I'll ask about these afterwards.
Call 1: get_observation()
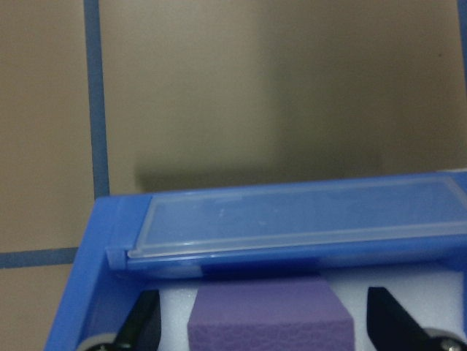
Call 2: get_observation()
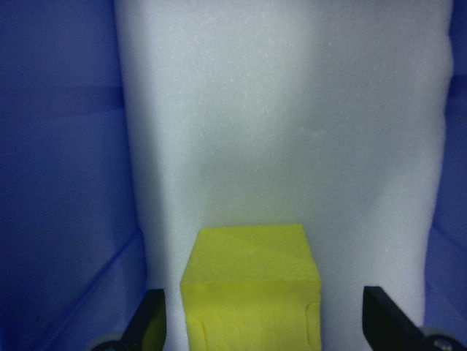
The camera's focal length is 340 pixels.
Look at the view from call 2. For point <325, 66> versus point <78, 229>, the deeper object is point <325, 66>.
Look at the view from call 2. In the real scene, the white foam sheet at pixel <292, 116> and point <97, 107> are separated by 10 cm, point to point.
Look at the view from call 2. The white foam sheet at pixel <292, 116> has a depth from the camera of 18 cm.
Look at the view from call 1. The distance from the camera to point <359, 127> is 22 cm.
